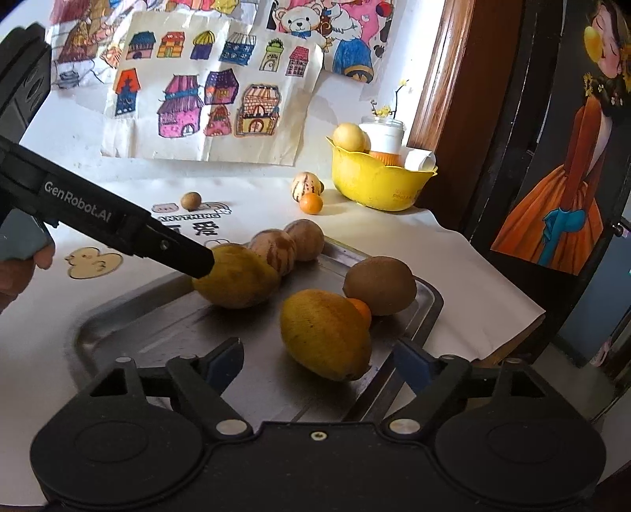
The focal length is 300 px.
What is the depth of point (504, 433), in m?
0.047
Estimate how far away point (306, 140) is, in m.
0.546
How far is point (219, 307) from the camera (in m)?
0.234
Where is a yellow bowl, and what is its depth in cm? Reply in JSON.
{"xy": [374, 183], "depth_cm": 46.3}
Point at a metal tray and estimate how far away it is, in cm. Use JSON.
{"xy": [130, 327], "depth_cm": 19.1}
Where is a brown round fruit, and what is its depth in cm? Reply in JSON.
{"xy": [379, 284], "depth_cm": 24.1}
